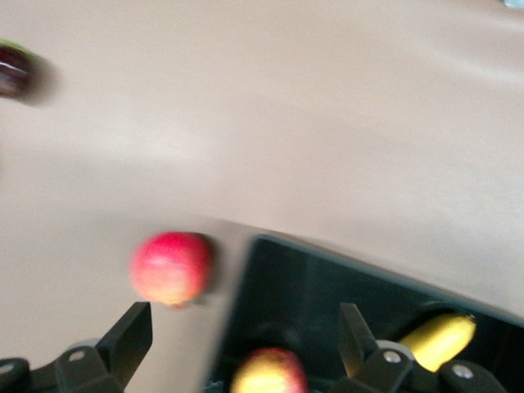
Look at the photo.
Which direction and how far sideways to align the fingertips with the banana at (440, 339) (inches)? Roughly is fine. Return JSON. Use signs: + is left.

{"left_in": -8}

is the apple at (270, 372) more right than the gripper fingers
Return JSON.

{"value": true}

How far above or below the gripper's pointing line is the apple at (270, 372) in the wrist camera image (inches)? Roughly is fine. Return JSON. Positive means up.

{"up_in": -5}

